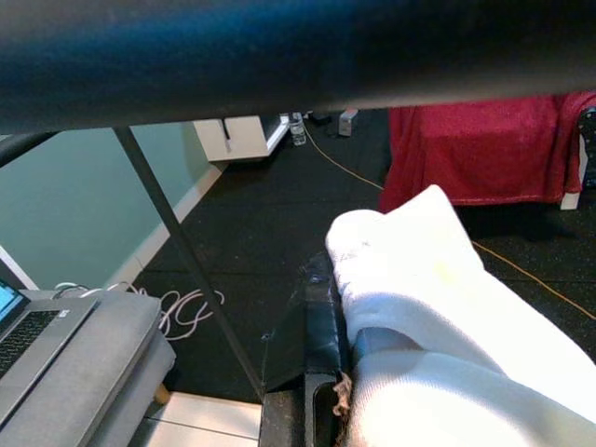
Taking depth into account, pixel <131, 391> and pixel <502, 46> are 968 mm apart.
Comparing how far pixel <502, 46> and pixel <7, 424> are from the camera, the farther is pixel <7, 424>.
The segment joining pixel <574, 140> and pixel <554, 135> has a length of 52 mm.
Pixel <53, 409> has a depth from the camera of 691 mm.
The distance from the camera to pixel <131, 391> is 846 mm.
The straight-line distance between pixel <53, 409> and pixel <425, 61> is 862 mm.
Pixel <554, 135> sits 967 mm from the camera.
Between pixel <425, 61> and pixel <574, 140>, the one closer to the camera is pixel <425, 61>.
